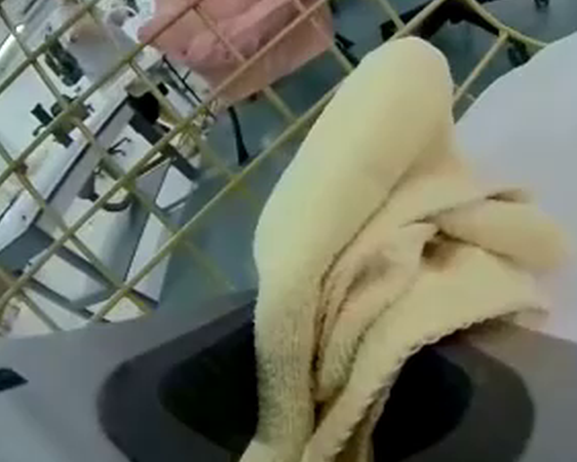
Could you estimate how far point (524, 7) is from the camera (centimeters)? Around 71.8 centimeters.
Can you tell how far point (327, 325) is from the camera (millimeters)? Around 83 millimeters.
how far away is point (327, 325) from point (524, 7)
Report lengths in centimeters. Around 131.7 centimeters.
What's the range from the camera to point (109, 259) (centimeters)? Around 104.5 centimeters.
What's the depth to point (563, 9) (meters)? Around 0.611 meters.
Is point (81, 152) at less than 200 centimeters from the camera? Yes.
